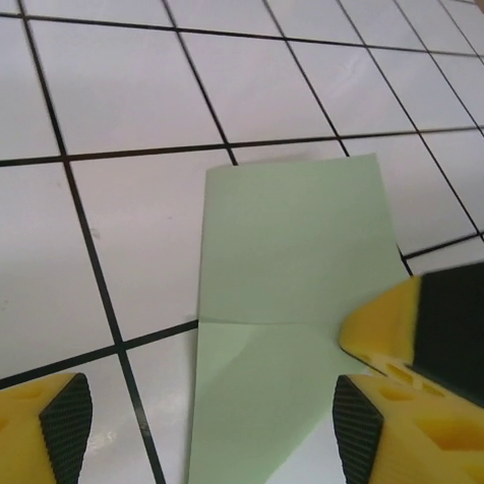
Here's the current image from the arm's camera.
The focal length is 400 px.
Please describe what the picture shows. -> The picture shows a piece of pale green paper lying on a white tiled surface with dark grout lines, with yellow and black gripper parts visible at the edges.
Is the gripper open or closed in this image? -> The gripper is open.
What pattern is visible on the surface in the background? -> A grid of dark lines
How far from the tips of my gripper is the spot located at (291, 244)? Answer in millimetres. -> 158 millimetres
